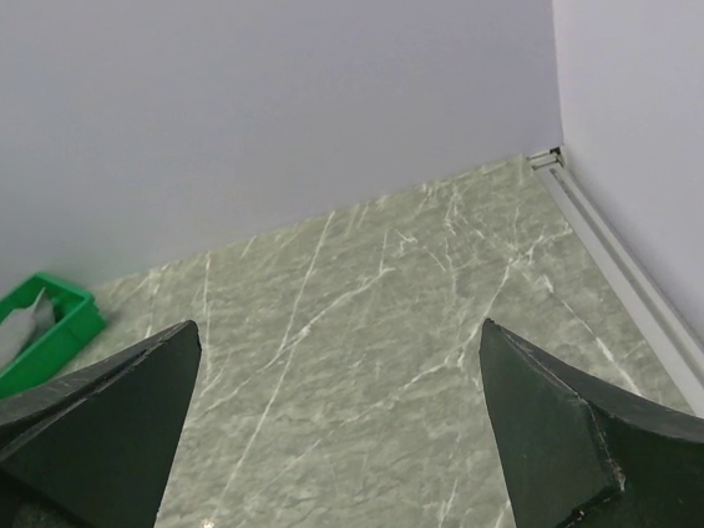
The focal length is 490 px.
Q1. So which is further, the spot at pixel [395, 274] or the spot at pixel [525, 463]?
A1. The spot at pixel [395, 274]

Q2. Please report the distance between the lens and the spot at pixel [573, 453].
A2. About 3.3 inches

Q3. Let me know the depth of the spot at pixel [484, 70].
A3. About 28.3 inches

